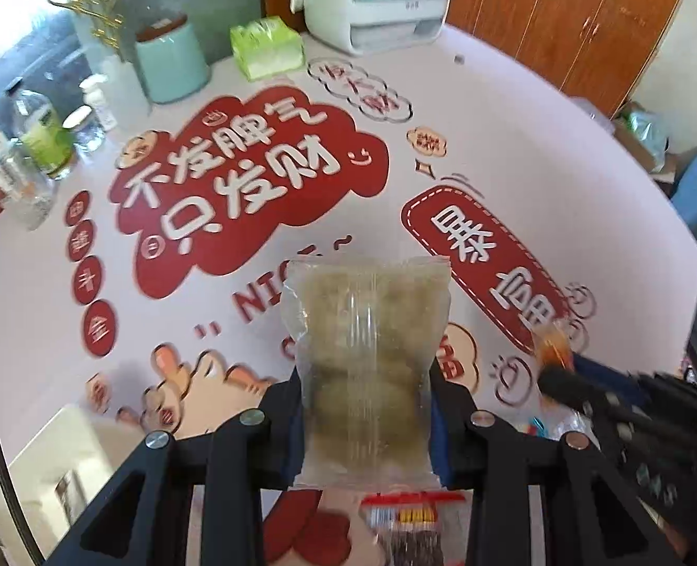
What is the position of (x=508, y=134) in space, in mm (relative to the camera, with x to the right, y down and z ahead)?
(229, -214, 388)

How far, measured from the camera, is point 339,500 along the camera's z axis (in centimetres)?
20.9

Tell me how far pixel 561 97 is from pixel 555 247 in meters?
0.410

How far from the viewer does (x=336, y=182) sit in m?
0.334

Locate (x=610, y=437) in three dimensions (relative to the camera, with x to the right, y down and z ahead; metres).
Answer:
(0.099, 0.060, 0.081)

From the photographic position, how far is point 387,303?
0.331 feet

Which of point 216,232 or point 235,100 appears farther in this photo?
point 235,100

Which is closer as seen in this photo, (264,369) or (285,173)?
(264,369)

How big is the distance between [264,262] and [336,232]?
7.5cm

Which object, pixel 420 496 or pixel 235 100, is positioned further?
pixel 235 100

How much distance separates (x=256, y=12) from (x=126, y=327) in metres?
0.602

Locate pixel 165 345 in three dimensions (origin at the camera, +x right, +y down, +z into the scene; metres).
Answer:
(-0.166, 0.057, 0.255)

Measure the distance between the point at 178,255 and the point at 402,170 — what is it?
10.18 inches

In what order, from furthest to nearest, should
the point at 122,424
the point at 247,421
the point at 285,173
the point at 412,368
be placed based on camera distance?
the point at 285,173
the point at 122,424
the point at 412,368
the point at 247,421

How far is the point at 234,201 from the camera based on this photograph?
321mm

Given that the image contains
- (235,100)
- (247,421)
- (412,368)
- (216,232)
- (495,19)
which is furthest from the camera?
(495,19)

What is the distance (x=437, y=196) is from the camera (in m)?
0.331

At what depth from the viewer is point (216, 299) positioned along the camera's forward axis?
0.275 metres

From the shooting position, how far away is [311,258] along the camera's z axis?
294mm

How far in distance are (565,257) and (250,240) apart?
13.42 inches

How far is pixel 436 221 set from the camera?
0.317 meters

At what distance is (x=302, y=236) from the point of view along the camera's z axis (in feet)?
0.997

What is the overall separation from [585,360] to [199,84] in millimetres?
594
